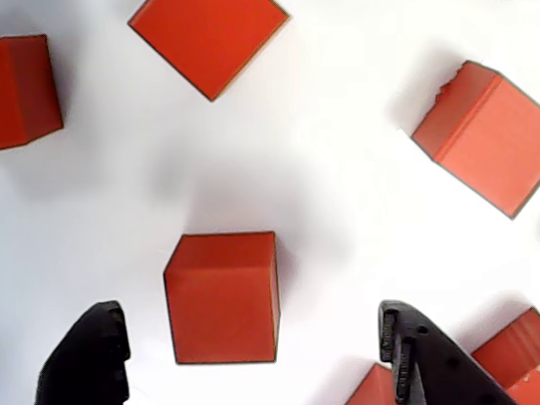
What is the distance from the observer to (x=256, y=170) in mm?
130

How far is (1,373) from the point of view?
0.14 metres

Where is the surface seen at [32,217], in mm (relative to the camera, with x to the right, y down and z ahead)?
(-64, 4, 132)

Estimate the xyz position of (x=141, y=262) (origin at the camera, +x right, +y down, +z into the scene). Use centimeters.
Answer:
(-3.3, 1.5, 13.5)

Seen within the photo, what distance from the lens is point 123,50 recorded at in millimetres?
124

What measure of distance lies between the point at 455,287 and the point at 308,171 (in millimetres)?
50

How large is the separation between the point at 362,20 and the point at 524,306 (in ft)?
0.30

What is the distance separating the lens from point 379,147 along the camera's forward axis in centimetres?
12.9

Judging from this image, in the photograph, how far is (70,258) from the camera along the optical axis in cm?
13.5

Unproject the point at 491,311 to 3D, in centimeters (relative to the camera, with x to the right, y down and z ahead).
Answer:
(6.1, 3.0, 13.9)

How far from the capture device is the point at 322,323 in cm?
13.8

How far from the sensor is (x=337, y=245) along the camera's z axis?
13.4cm

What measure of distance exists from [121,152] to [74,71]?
0.080 ft

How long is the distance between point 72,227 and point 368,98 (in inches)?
3.20

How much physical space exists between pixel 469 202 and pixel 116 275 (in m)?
0.09

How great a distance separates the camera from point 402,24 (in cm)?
12.3

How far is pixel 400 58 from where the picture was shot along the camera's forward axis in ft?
0.41

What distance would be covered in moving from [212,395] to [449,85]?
0.10 m
